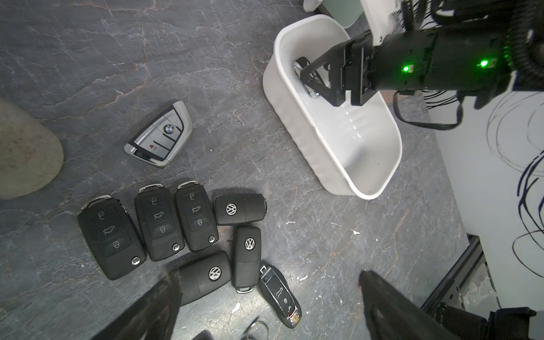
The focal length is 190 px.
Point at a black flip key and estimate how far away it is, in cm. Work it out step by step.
Location: (237, 208)
Edges: (214, 211), (267, 205)
Apparent size = sqrt((267 - 214)^2 + (211 - 205)^2) = 53 px
True size ≈ 6.5 cm
Depth = focal length * true size / apparent size = 190 * 6.5 / 53 = 23.3 cm
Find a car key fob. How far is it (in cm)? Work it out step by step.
Location: (104, 221)
Edges: (92, 200), (130, 271)
Apparent size = sqrt((130 - 92)^2 + (271 - 200)^2) = 81 px
True size ≈ 7.0 cm
Depth = focal length * true size / apparent size = 190 * 7.0 / 81 = 16.4 cm
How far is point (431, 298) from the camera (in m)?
0.397
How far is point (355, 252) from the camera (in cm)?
32.0
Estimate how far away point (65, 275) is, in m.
0.161
